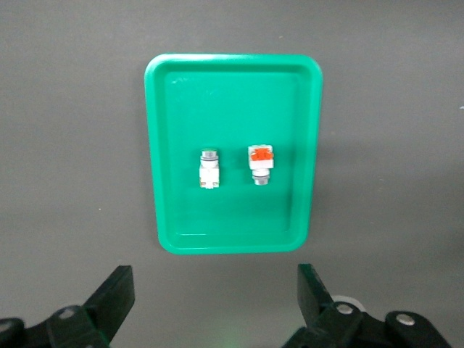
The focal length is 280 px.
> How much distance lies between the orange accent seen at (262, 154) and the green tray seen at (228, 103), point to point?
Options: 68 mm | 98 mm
98 mm
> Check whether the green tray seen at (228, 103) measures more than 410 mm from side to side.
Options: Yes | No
No
